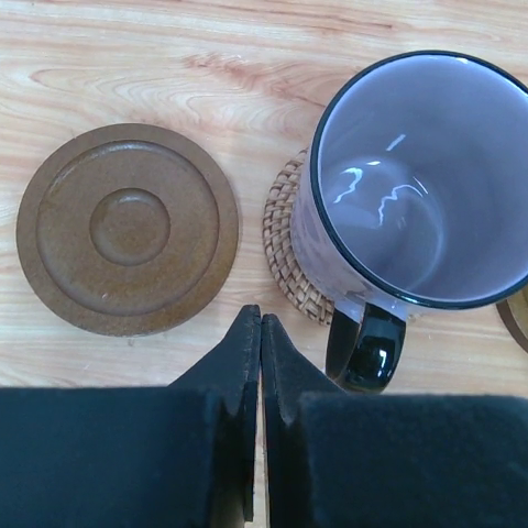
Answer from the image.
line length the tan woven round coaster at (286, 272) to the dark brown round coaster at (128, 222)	8.5 cm
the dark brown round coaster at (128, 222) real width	10.9 cm
